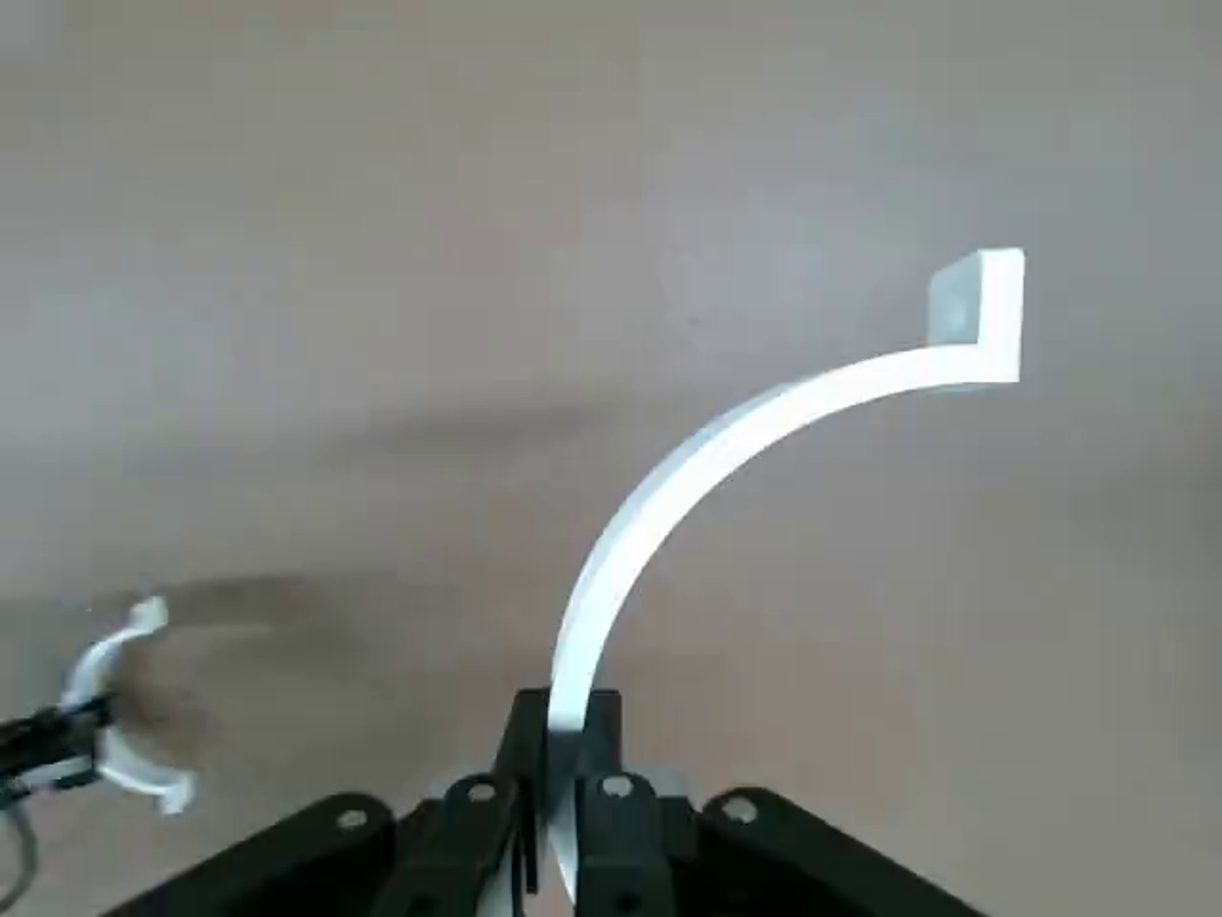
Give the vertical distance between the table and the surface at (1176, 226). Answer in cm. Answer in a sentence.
It's 0.0 cm up.
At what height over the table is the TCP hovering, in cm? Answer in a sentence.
The tips are 34.5 cm up.
